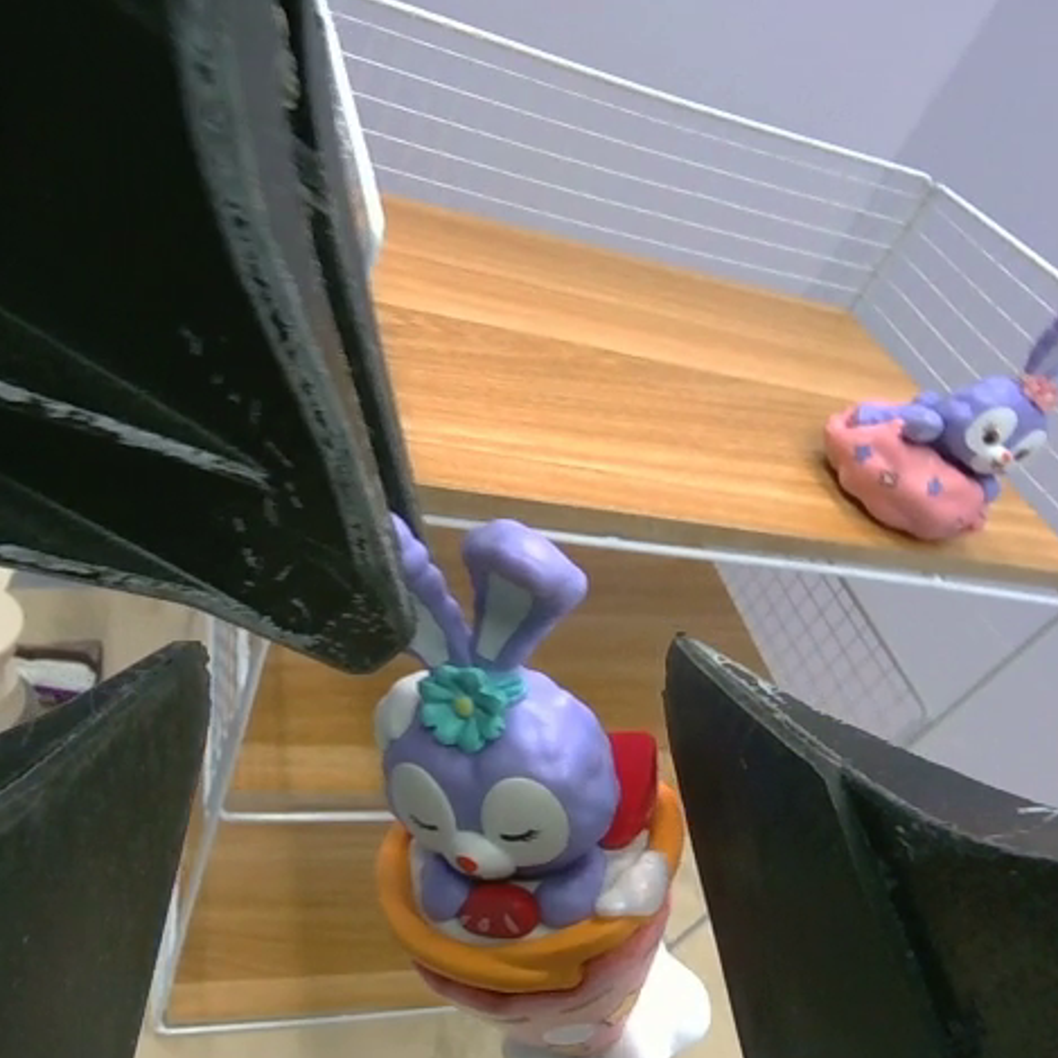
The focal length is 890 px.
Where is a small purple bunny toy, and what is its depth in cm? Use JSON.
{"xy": [982, 425], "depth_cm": 27.1}
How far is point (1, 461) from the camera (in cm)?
9.4
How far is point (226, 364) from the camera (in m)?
0.082
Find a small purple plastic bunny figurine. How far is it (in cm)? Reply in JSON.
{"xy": [501, 783], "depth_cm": 12.4}
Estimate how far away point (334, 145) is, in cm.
10.0
